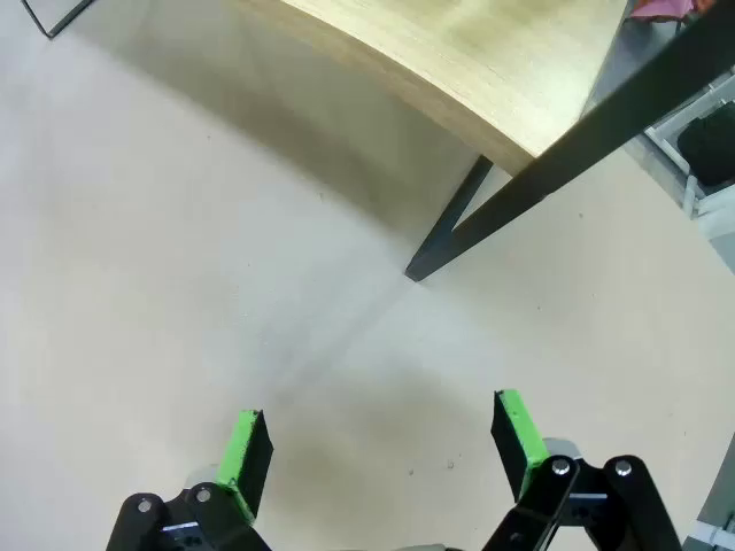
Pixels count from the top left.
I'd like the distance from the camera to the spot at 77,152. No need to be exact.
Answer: Around 0.28 m.
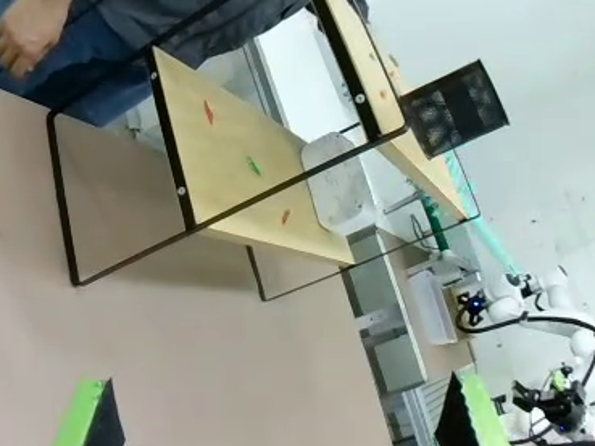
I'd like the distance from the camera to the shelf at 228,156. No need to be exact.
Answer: Around 0.62 m.
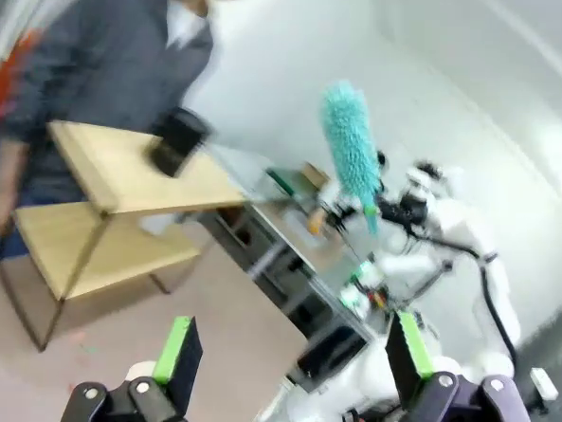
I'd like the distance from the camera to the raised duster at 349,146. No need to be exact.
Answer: Around 0.73 m.
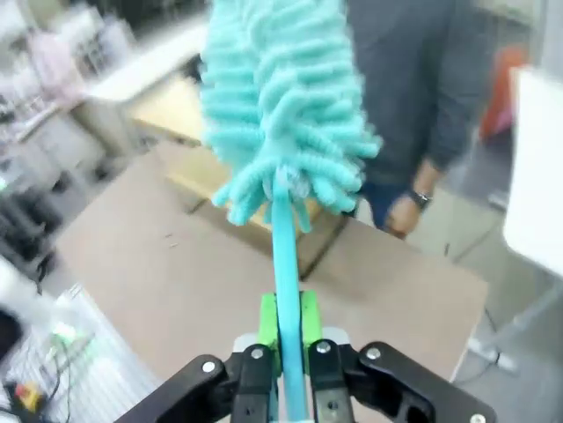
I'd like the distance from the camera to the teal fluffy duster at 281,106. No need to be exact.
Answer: Around 0.13 m.
